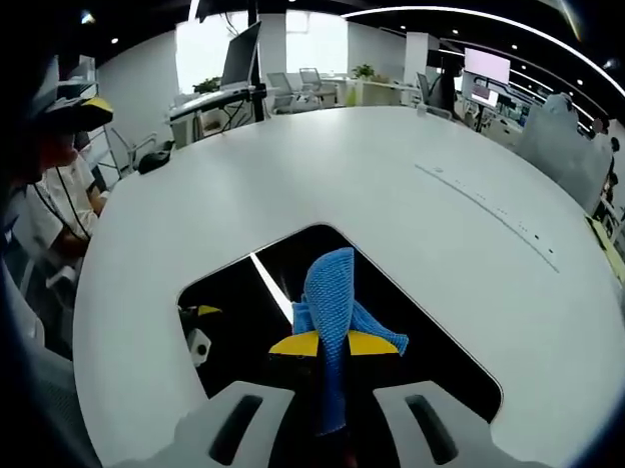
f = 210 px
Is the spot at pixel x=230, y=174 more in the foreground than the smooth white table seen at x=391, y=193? no
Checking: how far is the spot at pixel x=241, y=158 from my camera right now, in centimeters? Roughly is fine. 35cm
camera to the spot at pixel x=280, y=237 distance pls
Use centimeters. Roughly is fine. 20cm
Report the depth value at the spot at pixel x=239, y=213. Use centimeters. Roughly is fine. 23cm
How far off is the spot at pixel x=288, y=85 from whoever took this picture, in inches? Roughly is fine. 89in
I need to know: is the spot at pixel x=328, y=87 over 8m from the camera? no
